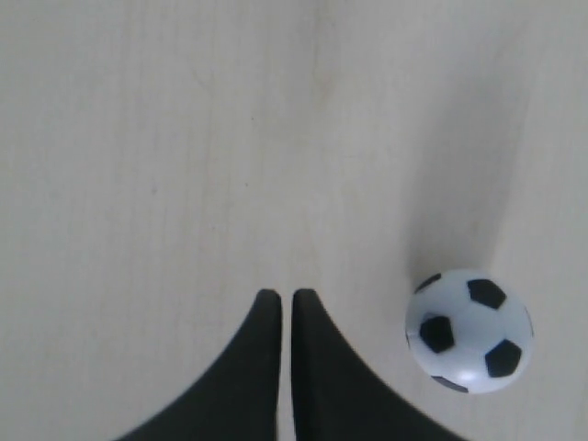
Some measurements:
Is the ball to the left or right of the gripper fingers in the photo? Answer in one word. Right
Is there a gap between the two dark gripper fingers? Yes, a narrow one.
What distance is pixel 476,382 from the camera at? 12.1 cm
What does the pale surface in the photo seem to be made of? It looks like light-coloured wood or a wood-like material.
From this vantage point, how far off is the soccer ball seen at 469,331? 12.0 cm
